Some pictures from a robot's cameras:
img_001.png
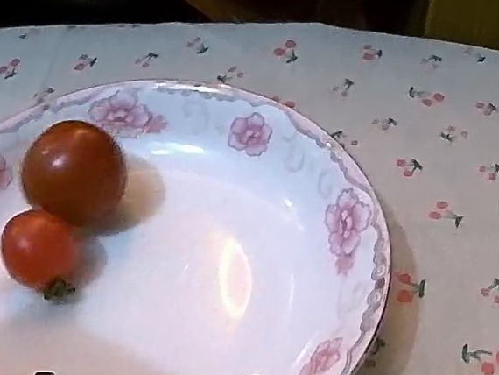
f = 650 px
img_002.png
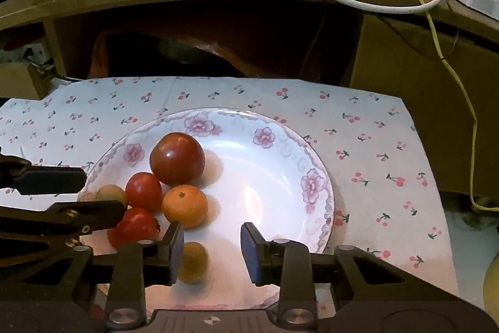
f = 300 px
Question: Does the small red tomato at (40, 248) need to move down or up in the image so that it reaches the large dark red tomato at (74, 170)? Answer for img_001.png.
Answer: Up.

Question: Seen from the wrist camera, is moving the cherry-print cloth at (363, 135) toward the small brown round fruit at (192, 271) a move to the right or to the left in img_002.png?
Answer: Left.

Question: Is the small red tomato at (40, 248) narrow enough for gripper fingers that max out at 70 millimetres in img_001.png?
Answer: Yes.

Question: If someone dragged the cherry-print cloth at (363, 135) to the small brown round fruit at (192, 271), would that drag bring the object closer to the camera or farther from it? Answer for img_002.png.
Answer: Closer.

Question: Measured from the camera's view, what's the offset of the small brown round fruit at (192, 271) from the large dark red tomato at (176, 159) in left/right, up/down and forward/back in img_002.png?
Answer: 14 millimetres right / 67 millimetres down / 43 millimetres back.

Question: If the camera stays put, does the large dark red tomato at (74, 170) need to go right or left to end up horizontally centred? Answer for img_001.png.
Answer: Right.

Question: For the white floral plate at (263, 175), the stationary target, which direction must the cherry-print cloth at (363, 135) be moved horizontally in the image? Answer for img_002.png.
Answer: Left.

